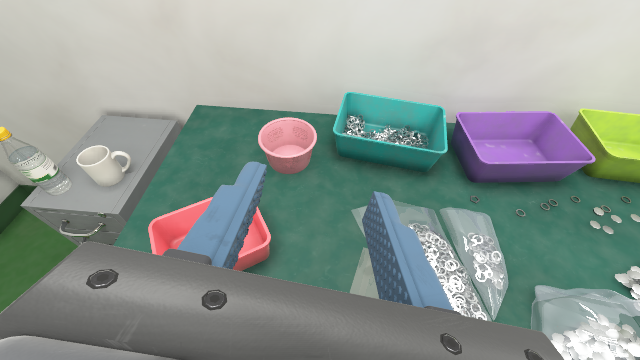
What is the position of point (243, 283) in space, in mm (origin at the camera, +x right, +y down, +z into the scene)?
(-16, 22, 60)

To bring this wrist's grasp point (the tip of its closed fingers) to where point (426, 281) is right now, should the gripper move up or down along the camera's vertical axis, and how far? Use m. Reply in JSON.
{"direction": "down", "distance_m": 0.027}

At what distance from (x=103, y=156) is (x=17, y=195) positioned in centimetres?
113.1

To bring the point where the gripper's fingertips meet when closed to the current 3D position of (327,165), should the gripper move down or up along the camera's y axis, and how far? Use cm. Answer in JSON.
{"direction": "up", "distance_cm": 4.5}

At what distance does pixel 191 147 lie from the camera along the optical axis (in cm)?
75.6

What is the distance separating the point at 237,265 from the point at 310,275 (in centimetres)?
13.8

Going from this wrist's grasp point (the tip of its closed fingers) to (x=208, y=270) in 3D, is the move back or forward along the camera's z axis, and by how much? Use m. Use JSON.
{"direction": "back", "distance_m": 0.092}

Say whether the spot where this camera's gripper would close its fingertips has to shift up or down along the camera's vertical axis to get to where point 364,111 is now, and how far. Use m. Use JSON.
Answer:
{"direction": "up", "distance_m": 0.202}

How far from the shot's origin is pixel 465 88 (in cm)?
84.3

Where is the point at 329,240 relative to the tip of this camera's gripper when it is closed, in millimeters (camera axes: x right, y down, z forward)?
(22, 120, 440)

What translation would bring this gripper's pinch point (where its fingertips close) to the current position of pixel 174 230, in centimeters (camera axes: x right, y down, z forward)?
(-28.9, 9.4, 41.3)

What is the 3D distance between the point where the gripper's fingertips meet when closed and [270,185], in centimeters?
54.1

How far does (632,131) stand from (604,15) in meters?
0.33

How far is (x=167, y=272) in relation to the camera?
0.06 meters

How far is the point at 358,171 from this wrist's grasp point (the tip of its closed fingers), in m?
0.57

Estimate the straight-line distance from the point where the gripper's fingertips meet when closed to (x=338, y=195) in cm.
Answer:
51.7

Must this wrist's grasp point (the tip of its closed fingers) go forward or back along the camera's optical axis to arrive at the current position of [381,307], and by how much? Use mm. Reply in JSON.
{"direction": "back", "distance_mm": 88}

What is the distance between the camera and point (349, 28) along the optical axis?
2.425ft

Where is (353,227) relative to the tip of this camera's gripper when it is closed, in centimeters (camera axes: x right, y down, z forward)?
(7.4, 9.6, 46.1)

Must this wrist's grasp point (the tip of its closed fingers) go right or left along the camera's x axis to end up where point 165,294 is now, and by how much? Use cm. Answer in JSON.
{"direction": "left", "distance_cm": 2.7}
